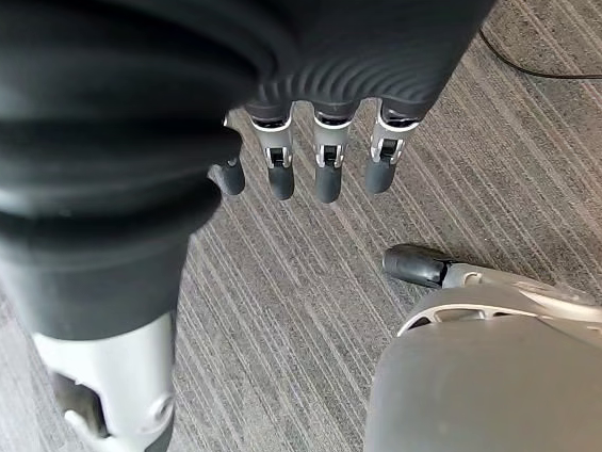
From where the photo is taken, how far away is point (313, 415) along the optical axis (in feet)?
2.194

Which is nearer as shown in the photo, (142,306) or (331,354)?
(142,306)

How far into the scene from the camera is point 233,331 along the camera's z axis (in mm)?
718

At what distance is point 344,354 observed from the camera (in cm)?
64.4

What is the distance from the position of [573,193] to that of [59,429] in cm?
128.6

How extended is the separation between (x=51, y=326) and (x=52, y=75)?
49mm

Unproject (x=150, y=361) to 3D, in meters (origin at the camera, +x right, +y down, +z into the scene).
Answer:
(-0.036, 0.033, 0.081)

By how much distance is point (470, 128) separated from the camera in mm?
587

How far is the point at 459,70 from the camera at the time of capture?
1.941ft

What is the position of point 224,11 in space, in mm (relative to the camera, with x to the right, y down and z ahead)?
(-13, -35, 57)

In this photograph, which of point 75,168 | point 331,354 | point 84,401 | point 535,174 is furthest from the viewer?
point 331,354

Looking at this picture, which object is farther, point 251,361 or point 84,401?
point 251,361

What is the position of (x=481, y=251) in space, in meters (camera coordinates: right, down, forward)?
(0.311, 0.044, 0.585)

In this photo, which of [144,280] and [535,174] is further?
[535,174]

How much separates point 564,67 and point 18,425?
1.525 metres

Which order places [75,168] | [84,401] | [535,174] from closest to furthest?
[75,168] < [84,401] < [535,174]

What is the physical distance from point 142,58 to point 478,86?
659mm

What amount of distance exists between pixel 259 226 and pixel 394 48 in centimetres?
61.5

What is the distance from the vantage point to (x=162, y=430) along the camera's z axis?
0.096 m

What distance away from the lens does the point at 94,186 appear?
0.058 metres

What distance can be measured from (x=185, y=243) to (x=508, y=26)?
28.38 inches

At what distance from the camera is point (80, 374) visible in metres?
0.073

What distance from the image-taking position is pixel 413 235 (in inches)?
23.96
